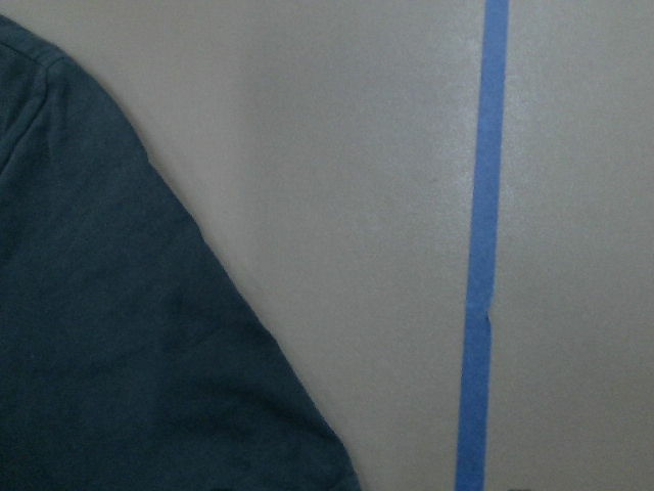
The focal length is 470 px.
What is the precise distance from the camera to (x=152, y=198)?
0.207m

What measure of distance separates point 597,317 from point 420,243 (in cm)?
7.0

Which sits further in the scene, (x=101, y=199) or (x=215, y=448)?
(x=101, y=199)

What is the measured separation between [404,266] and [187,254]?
0.091 metres

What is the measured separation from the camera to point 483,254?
0.606 feet

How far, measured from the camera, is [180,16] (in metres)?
0.231

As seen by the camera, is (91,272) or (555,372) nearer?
(555,372)

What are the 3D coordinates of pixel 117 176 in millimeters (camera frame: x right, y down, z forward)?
(-94, -30, 211)

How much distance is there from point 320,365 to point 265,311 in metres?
0.031

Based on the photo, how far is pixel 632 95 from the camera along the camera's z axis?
193mm

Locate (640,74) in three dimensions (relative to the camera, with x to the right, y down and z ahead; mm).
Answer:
(129, -70, 194)

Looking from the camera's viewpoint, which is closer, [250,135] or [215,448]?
[215,448]

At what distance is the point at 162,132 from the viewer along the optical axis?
8.55 inches

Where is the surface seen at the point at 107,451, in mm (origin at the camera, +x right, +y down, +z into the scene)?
(-86, 81, 183)

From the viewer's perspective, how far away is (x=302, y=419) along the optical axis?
17.8cm

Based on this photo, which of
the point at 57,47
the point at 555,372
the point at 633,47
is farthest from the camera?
the point at 57,47

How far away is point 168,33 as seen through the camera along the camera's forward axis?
0.230m

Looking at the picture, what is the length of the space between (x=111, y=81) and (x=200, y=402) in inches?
6.17

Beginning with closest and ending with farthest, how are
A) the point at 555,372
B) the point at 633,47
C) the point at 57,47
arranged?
1. the point at 555,372
2. the point at 633,47
3. the point at 57,47

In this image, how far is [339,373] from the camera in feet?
0.594

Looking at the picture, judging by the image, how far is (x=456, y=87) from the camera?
8.02 inches

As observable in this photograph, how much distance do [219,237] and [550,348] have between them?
0.450 ft

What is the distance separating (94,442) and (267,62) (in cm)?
17.7
